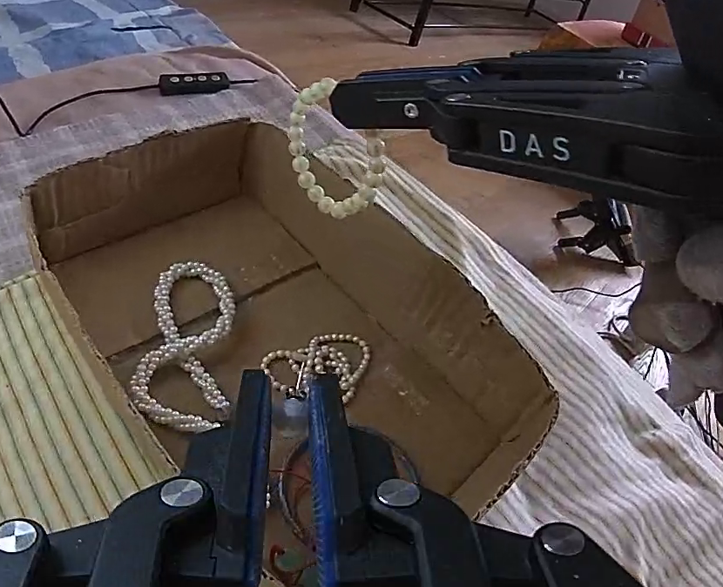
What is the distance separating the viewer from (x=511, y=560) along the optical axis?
0.073 metres

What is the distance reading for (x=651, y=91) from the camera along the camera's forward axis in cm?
11.0

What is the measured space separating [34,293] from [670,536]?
0.419 meters

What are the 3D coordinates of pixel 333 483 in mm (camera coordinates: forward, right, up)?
(84, -4, -31)

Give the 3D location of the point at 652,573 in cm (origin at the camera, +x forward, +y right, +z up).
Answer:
(25.9, 18.1, -17.0)

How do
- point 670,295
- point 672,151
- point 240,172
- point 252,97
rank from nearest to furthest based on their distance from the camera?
point 672,151 < point 670,295 < point 240,172 < point 252,97

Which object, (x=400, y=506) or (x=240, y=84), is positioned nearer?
(x=400, y=506)

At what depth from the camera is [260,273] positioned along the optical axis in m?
0.322

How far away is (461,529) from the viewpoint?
0.075 metres

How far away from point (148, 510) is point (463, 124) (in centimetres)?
11.3

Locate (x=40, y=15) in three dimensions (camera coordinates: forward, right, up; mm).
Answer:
(556, -423, 374)

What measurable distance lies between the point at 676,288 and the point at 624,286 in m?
1.020

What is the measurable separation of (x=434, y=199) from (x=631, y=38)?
1594 mm

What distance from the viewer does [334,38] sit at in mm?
1537

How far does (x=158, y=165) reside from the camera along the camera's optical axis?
0.990 feet

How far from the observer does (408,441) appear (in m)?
0.273

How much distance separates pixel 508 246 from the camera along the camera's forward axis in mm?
1012

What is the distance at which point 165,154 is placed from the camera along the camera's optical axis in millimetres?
302

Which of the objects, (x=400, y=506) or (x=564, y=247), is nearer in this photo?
(x=400, y=506)

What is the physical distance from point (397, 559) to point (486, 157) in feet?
0.315

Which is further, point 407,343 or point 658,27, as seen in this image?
point 658,27

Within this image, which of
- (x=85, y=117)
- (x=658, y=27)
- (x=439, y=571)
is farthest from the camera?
(x=658, y=27)

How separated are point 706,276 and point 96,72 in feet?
1.704
